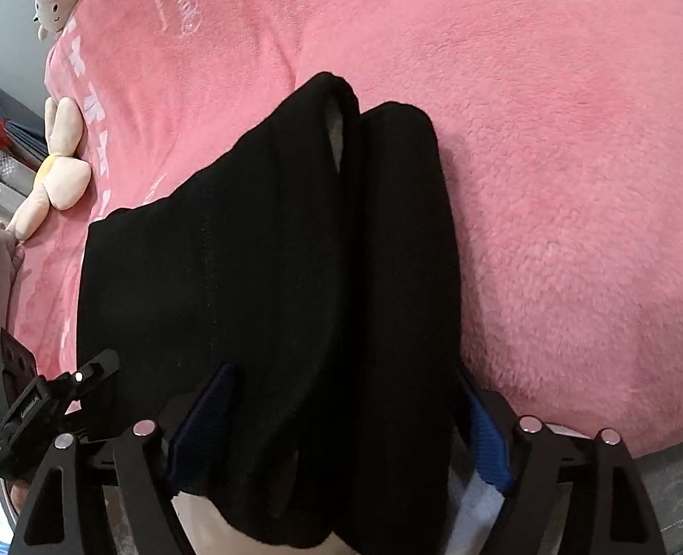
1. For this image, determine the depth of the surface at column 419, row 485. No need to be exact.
8 cm
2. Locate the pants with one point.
column 285, row 251
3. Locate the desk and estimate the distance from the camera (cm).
Can't see any desk
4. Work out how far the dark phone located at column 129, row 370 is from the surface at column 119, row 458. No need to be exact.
Dark phone not found
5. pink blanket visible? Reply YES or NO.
YES
